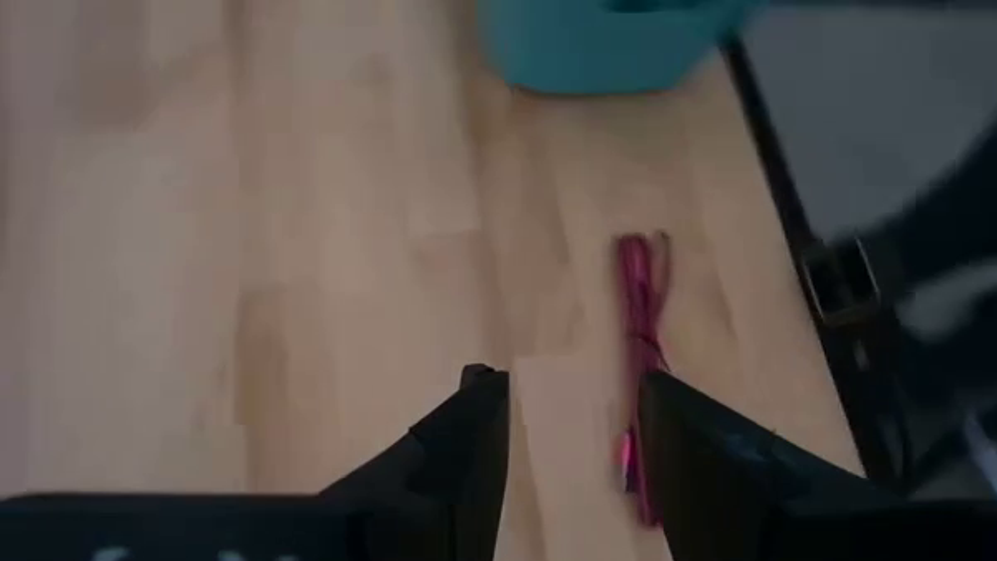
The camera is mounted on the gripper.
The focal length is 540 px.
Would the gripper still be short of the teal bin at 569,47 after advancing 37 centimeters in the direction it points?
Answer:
Nope
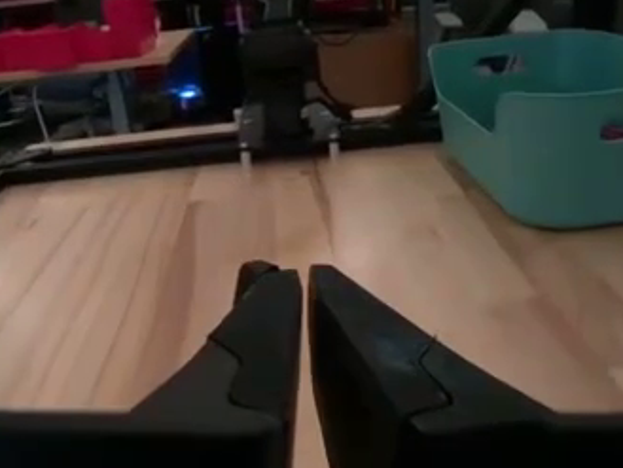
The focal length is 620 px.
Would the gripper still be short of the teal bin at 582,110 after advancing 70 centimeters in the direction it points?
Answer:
Nope
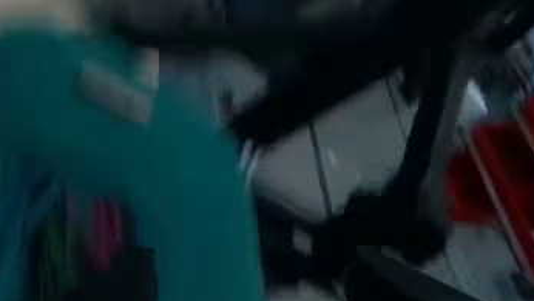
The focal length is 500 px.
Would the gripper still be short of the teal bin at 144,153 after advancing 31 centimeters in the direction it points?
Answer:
Nope
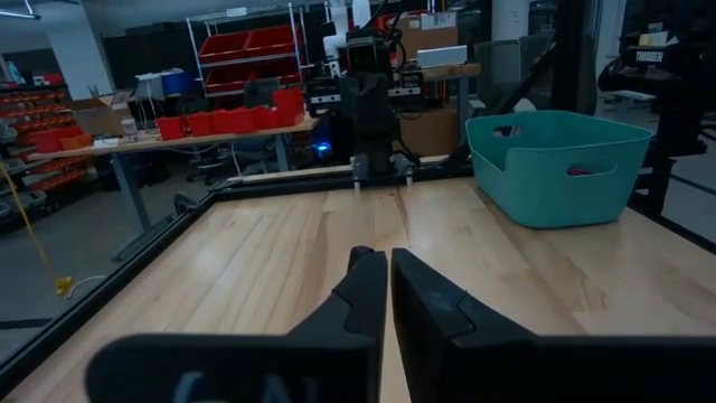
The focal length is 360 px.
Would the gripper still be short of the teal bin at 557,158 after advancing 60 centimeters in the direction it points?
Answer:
Nope
